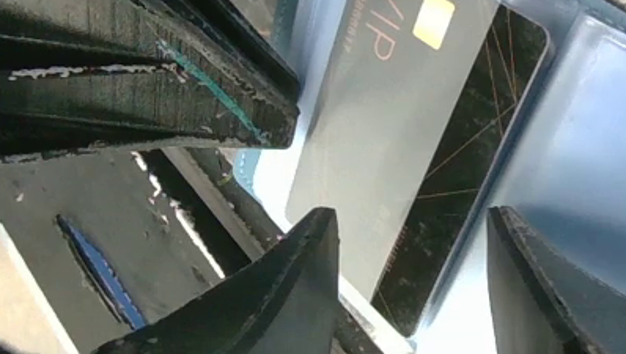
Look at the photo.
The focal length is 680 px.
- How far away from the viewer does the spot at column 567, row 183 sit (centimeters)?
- About 13.5 centimeters.
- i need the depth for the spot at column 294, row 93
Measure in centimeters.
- About 18.1 centimeters.
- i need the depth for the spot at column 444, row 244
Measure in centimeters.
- About 16.1 centimeters.
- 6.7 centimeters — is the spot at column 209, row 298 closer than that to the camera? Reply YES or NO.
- NO.
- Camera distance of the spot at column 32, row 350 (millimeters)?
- About 375 millimeters.
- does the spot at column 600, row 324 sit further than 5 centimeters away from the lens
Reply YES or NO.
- YES.
